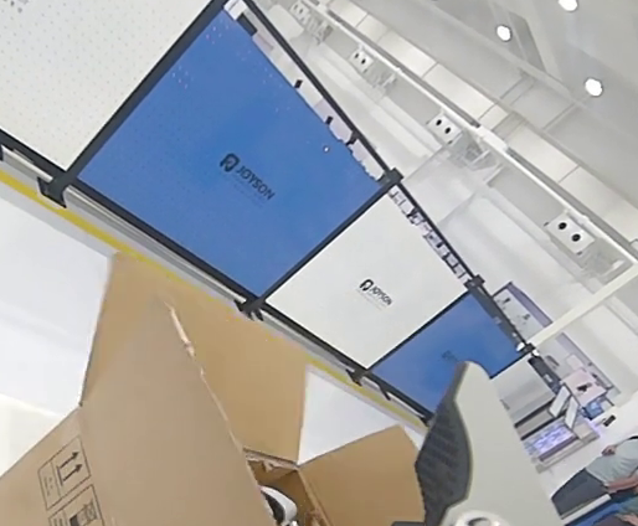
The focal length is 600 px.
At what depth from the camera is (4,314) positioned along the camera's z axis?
5.367ft

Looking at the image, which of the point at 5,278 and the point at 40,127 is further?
the point at 40,127

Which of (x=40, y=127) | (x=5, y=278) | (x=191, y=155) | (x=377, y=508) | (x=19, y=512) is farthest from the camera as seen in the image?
(x=191, y=155)

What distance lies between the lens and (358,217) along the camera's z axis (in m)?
3.546

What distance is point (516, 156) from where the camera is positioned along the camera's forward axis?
9.604m

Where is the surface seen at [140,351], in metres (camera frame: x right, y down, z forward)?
(-0.107, 0.053, 0.354)

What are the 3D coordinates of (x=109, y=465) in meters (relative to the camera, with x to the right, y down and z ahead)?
(-0.123, 0.123, 0.335)

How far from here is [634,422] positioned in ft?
23.341

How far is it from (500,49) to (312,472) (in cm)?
1052.8

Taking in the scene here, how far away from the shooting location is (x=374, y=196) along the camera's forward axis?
3486 millimetres

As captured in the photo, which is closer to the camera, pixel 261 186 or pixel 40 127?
pixel 40 127

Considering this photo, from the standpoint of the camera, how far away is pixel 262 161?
2.977 metres

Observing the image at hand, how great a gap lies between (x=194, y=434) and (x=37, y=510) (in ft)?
0.507

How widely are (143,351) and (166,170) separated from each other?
8.260ft

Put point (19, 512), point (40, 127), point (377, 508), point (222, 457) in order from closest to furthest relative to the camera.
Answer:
point (222, 457)
point (19, 512)
point (377, 508)
point (40, 127)

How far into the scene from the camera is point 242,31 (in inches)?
99.46

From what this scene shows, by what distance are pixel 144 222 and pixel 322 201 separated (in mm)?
968

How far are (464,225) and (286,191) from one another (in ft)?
21.814

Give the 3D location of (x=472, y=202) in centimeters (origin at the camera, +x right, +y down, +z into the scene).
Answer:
(213.7, -83.5, 954.7)

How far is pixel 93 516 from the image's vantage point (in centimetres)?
32.9

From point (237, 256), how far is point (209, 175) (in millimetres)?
576

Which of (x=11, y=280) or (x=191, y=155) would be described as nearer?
(x=11, y=280)

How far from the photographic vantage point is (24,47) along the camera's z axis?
2116mm
